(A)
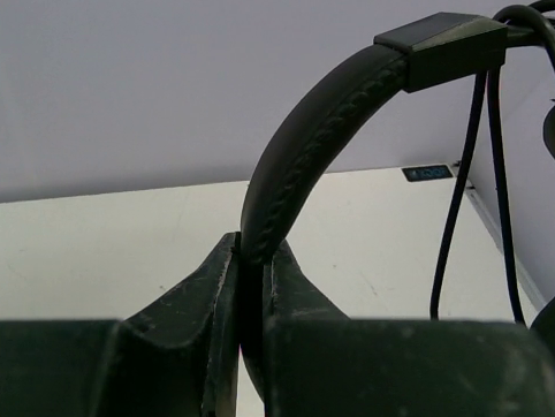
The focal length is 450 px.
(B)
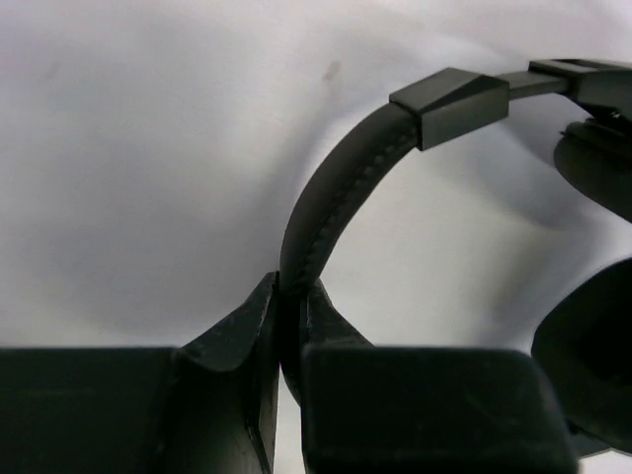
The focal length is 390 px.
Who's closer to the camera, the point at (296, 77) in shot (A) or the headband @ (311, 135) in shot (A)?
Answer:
The headband @ (311, 135) in shot (A).
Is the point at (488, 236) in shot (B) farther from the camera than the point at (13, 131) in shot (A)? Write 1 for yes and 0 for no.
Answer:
0
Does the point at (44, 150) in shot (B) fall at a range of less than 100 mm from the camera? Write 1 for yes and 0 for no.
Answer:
0
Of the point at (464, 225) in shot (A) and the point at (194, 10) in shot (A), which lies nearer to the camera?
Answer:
The point at (194, 10) in shot (A).
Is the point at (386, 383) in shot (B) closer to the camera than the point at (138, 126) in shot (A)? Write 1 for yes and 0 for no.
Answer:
1
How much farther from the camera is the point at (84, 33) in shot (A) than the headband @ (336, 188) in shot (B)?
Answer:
369 mm.
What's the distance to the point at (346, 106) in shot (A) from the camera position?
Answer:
112 mm.
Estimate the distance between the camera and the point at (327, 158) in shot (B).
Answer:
121 mm.
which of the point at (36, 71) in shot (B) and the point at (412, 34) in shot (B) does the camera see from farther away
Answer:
The point at (412, 34) in shot (B).
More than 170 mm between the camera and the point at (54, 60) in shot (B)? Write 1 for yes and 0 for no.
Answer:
0
